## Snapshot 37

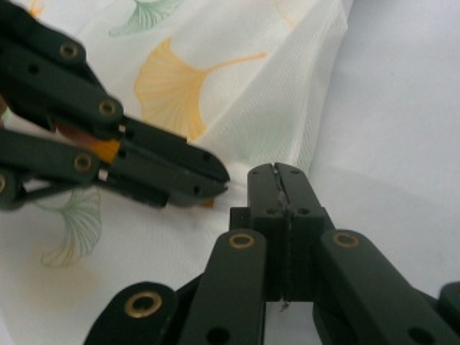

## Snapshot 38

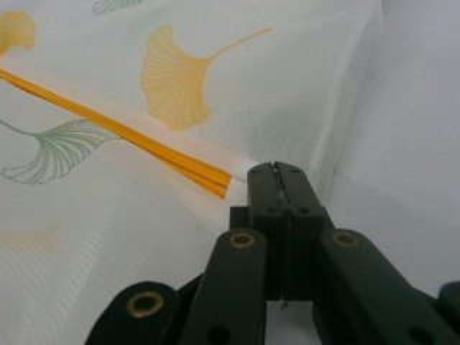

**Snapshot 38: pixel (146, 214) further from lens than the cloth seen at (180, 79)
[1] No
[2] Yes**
1

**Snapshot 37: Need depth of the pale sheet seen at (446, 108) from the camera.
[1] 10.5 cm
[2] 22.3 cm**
1

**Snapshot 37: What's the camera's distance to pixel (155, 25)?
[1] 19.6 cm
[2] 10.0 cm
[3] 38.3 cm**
1

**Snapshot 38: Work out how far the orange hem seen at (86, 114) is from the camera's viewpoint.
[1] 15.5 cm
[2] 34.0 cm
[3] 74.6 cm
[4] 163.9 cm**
1

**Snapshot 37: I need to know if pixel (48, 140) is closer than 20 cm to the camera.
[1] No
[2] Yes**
2

